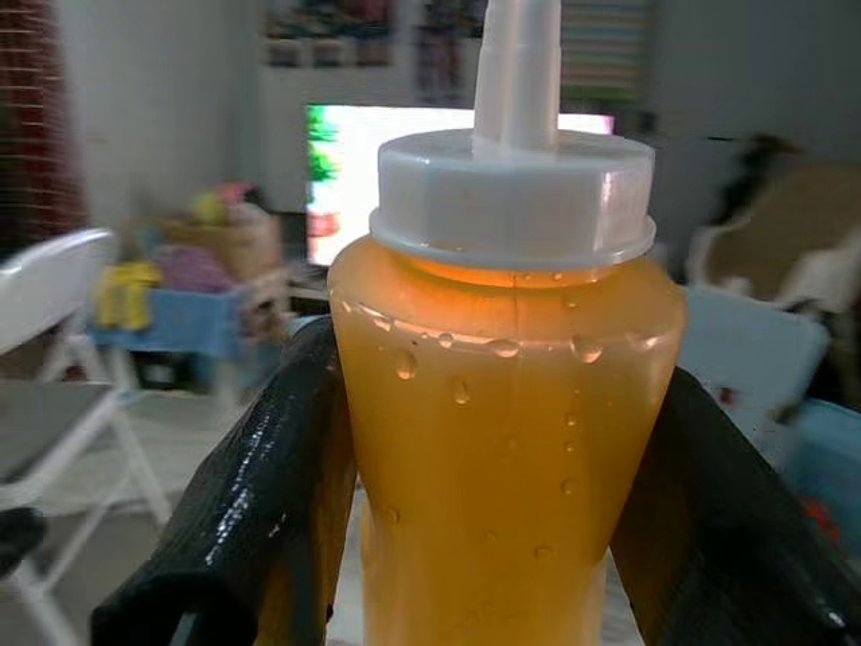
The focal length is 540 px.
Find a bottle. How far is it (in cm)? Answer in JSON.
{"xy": [509, 330], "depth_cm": 5.9}
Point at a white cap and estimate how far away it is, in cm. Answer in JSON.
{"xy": [515, 191], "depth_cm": 5.8}
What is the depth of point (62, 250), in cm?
82.8
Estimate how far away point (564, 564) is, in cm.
7.3
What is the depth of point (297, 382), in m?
0.068
